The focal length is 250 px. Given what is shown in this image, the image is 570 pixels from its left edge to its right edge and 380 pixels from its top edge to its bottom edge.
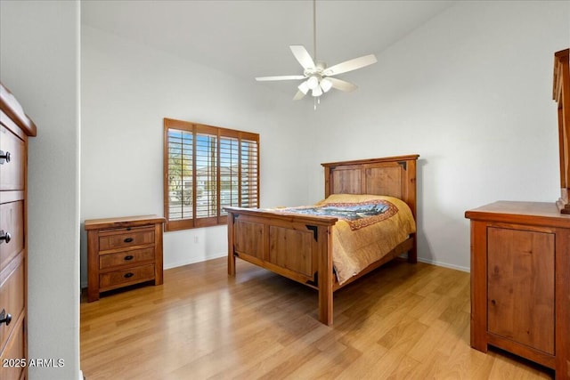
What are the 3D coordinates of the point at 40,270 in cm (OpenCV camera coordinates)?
(-102, 34, 103)

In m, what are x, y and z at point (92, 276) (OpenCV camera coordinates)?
(-1.93, 0.86, 2.46)

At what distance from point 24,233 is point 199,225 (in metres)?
2.76

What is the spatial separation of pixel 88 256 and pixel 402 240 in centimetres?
354

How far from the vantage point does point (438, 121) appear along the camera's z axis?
3.53 m

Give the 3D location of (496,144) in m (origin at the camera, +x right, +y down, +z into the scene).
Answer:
(2.64, -0.57, 3.08)

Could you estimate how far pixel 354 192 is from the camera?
4312 mm

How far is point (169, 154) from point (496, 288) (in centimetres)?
368

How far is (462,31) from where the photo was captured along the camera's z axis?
3.33 metres

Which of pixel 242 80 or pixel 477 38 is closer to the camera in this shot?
pixel 477 38

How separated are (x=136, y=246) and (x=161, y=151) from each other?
131cm

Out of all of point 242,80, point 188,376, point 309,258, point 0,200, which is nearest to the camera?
point 0,200

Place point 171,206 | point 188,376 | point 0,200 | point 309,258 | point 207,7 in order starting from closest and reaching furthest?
point 0,200, point 188,376, point 309,258, point 207,7, point 171,206

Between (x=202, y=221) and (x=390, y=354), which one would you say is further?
(x=202, y=221)

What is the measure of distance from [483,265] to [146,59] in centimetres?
416

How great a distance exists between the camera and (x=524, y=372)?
4.99 ft

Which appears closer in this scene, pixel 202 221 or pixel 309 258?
pixel 309 258

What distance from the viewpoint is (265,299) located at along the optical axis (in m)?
2.49

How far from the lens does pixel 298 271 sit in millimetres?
2338

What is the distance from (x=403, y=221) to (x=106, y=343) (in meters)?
3.36

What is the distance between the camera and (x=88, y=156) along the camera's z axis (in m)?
2.83

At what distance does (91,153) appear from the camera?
2840 millimetres

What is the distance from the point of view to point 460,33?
11.0ft
